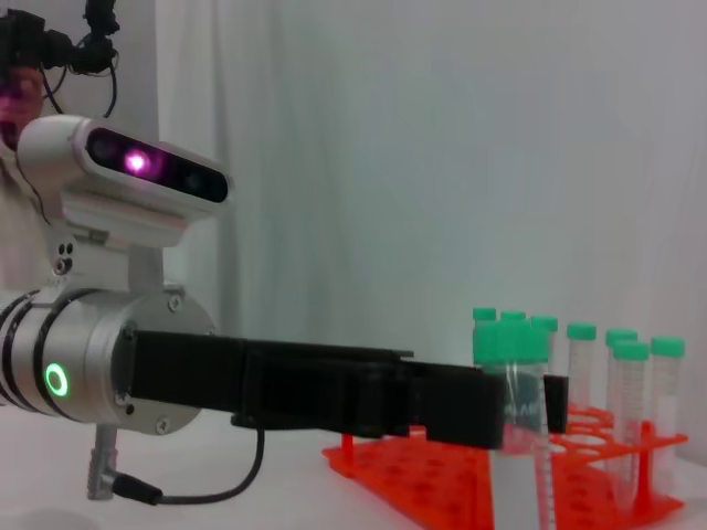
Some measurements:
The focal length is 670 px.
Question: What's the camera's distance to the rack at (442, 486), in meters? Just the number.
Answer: 0.461

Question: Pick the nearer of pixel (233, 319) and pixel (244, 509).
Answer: pixel (244, 509)

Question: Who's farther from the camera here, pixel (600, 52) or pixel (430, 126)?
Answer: pixel (430, 126)

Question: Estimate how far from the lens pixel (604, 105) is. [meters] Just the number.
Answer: 0.624

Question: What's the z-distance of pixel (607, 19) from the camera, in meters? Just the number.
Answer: 0.619

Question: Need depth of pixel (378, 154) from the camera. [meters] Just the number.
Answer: 0.923

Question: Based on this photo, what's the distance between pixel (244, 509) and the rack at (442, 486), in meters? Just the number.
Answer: 0.134

